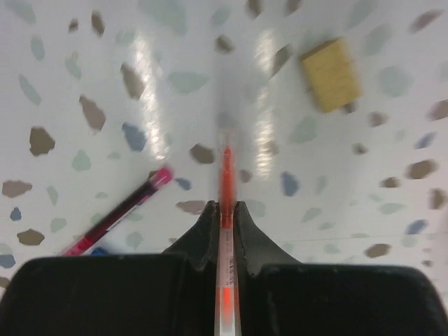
> Which is the closer of the two, the pink pen or the beige eraser?
the beige eraser
> I'm curious how long the beige eraser is.
3.4 cm
> Let's figure out how wide the beige eraser is.
2.3 cm
> Determine the distance from the pink pen at pixel 164,175 to the beige eraser at pixel 327,64.
11.3 cm
